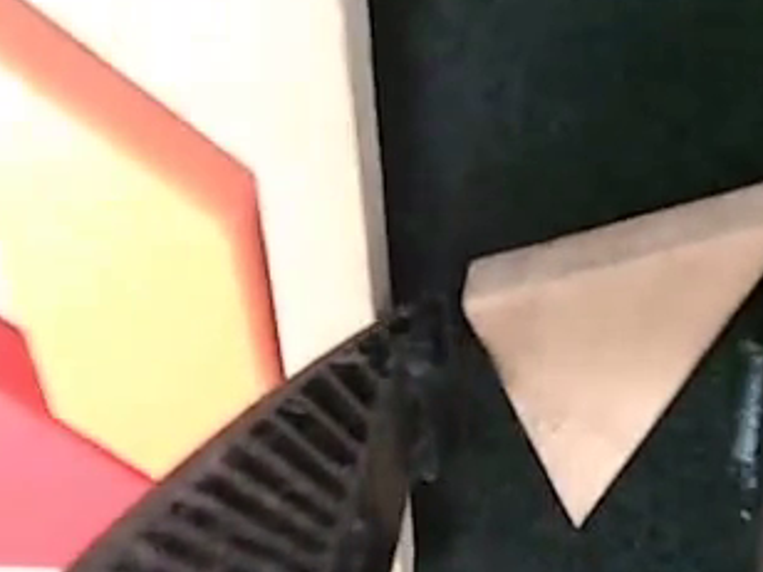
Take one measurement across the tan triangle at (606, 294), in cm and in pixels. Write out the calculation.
Actual size: about 2.1 cm
Edges: (537, 244), (699, 362)
Apparent size = sqrt((699 - 537)^2 + (362 - 244)^2) = 200 px
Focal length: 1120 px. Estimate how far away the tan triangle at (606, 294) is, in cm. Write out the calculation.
Depth = focal length * actual size / apparent size = 1120 * 2.1 / 200 = 11.8 cm
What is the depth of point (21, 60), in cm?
10.4
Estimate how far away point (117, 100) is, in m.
0.11
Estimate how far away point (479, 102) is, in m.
0.11
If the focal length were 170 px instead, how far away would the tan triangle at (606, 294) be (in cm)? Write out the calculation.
Depth = focal length * actual size / apparent size = 170 * 2.1 / 200 = 1.8 cm
